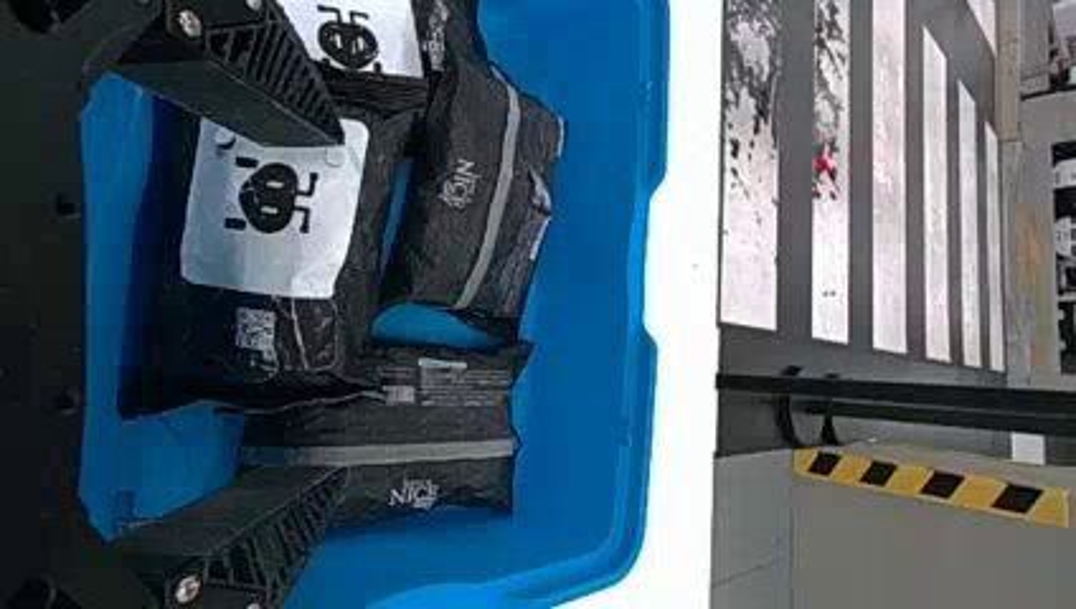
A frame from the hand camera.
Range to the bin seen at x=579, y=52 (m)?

That's 0.319 metres.

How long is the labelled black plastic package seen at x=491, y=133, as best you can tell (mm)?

It's about 110 millimetres long.

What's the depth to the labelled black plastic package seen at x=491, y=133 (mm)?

The camera is 245 millimetres from the labelled black plastic package seen at x=491, y=133.

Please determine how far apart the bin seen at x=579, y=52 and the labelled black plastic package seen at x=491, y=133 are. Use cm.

About 11.1 centimetres apart.

